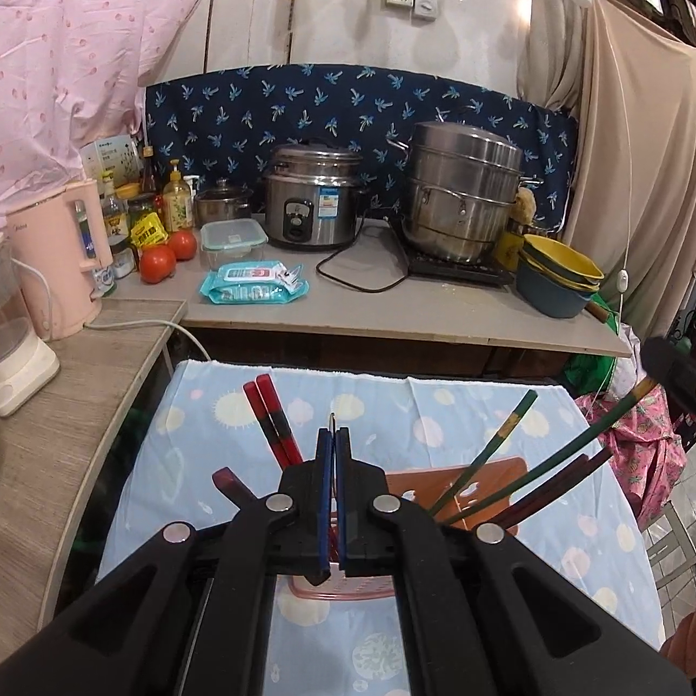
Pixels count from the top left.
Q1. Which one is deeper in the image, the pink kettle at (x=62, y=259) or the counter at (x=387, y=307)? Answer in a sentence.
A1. Looking at the counter at (x=387, y=307) and the pink kettle at (x=62, y=259), the one further back is the counter.

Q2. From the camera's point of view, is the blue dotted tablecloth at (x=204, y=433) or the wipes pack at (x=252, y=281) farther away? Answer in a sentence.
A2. From the camera's viewpoint, the farther of the wipes pack at (x=252, y=281) and the blue dotted tablecloth at (x=204, y=433) is the wipes pack.

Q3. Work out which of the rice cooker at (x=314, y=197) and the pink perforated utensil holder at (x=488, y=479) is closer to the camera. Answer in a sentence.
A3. Out of the rice cooker at (x=314, y=197) and the pink perforated utensil holder at (x=488, y=479), closest to the camera is the pink perforated utensil holder.

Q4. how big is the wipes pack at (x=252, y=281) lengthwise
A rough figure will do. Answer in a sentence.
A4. The length of the wipes pack at (x=252, y=281) is about 200 mm.

